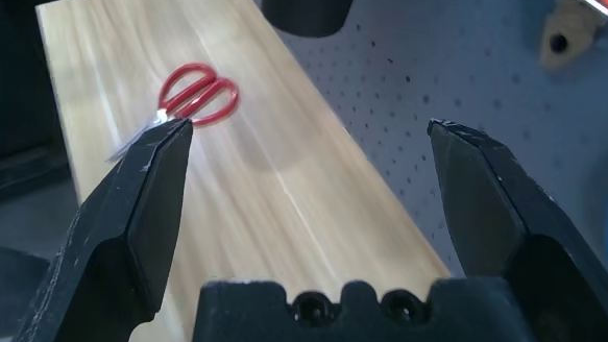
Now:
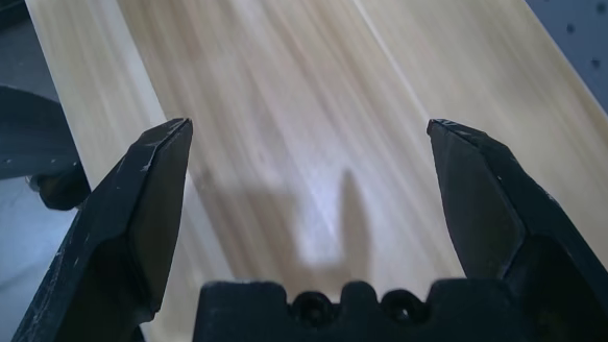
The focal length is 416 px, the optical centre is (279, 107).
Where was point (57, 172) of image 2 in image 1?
hidden
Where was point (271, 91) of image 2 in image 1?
[233, 253]
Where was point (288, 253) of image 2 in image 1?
out of view
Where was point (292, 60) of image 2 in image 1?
[247, 233]
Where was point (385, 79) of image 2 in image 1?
[306, 246]
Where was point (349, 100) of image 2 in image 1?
[283, 260]
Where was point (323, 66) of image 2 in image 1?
[267, 237]
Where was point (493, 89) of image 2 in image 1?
[374, 252]
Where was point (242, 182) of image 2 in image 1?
hidden
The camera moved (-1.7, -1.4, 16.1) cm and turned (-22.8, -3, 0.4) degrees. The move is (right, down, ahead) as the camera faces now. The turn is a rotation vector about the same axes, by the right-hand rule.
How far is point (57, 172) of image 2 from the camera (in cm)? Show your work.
In image 1: hidden, so can't triangulate
Estimated depth ≈ 46.0 cm
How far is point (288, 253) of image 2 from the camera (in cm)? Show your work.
In image 1: out of view, so can't triangulate
Estimated depth ≈ 21.9 cm
